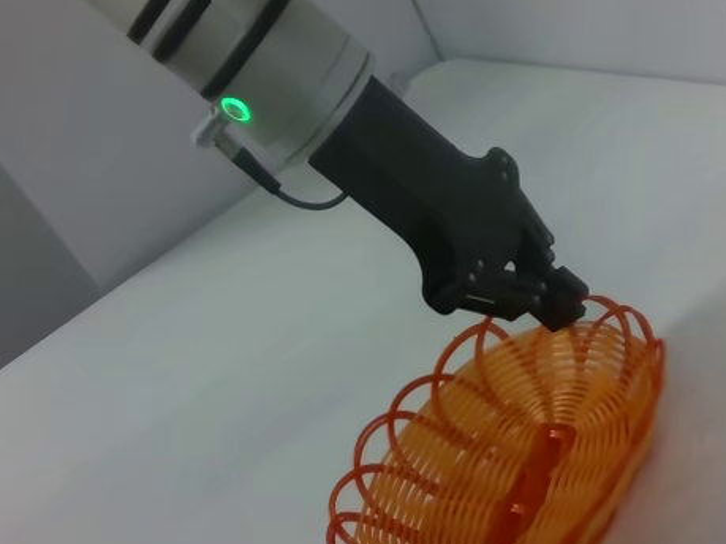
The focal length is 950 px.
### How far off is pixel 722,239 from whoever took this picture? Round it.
51 cm

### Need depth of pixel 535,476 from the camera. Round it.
42 cm

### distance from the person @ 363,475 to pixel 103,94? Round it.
The camera can't see the person from here.

